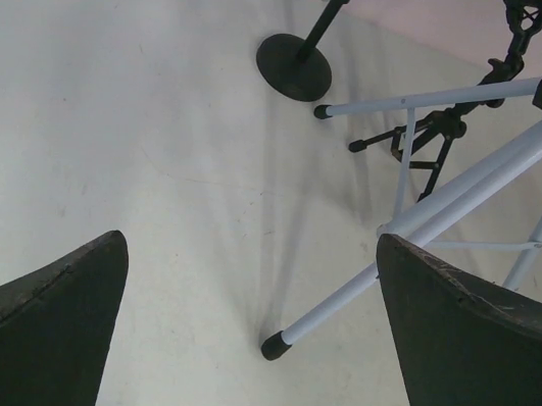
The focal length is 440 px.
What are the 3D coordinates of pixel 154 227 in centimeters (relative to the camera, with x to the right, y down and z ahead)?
(-11.3, 2.4, 42.3)

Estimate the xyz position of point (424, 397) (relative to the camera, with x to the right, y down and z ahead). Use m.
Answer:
(0.038, 0.049, 0.112)

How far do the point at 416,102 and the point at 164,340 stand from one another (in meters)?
0.34

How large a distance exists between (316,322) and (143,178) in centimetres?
22.1

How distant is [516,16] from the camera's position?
0.42m

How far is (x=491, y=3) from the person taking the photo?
727 millimetres

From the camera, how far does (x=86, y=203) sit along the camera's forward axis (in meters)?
0.41

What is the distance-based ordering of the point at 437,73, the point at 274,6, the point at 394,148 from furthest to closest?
the point at 437,73 → the point at 274,6 → the point at 394,148

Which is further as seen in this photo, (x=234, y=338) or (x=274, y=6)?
(x=274, y=6)

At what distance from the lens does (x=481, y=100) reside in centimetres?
39.7

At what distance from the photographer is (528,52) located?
2.685 feet

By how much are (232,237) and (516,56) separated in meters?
0.34

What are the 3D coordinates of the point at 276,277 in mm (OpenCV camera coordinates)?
(5, 77, 454)

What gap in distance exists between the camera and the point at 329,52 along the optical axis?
670 millimetres

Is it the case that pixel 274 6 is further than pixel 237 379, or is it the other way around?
pixel 274 6

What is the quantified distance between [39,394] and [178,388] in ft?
0.99

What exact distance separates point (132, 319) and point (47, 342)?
0.30 m

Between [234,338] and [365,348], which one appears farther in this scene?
[365,348]

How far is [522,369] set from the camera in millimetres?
71

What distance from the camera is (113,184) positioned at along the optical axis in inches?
16.74

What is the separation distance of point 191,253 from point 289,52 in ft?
1.08

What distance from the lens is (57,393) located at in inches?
3.84

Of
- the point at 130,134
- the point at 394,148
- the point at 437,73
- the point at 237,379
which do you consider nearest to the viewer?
the point at 237,379
